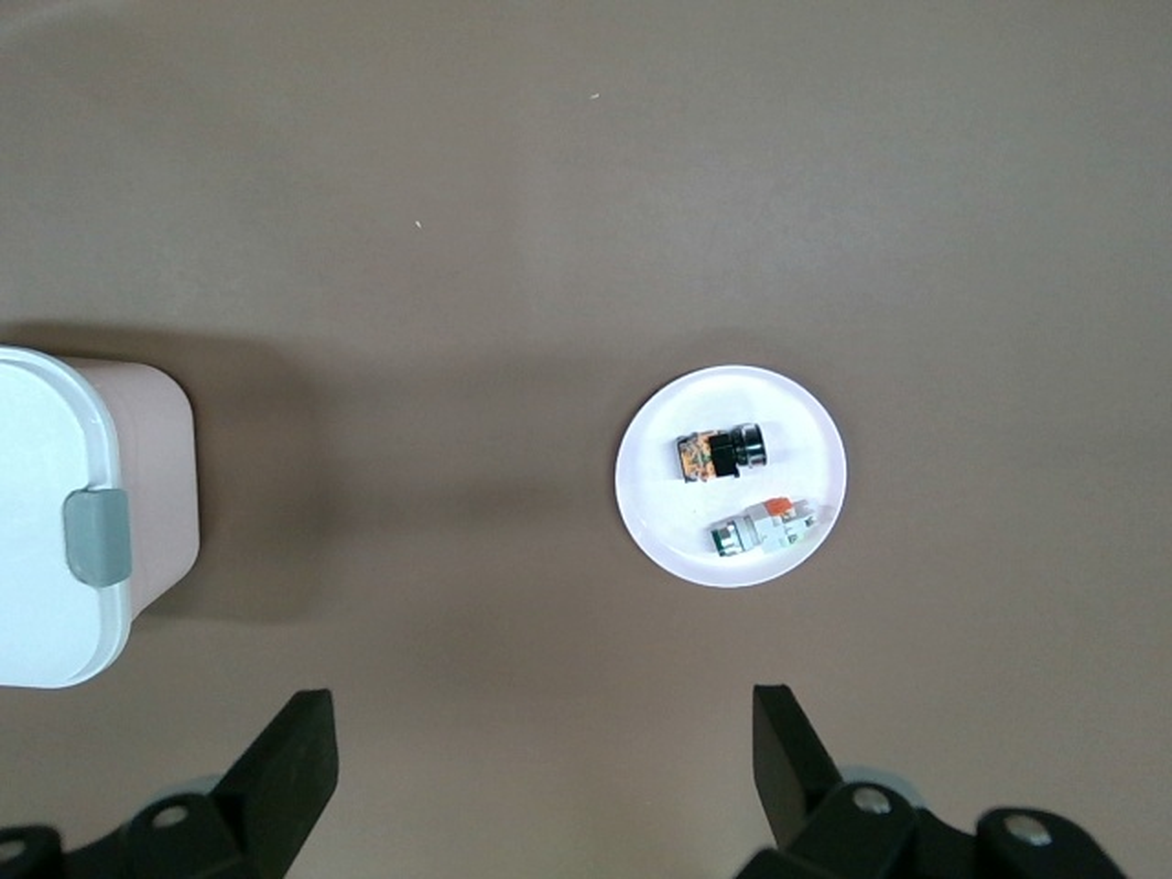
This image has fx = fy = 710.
Give me the depth of the grey latch at 96,513. Use cm. Tell me briefly.
Answer:
Close to 45.7 cm.
what length is the grey latch at 96,513
Use cm. Answer in a sentence.
Answer:
That's around 6.4 cm.
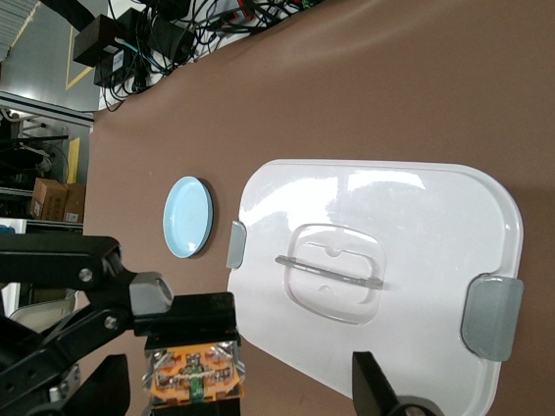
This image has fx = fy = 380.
Give me the depth of the blue plate at 187,219. Use cm. Tell me briefly.
Answer:
Close to 86.0 cm.
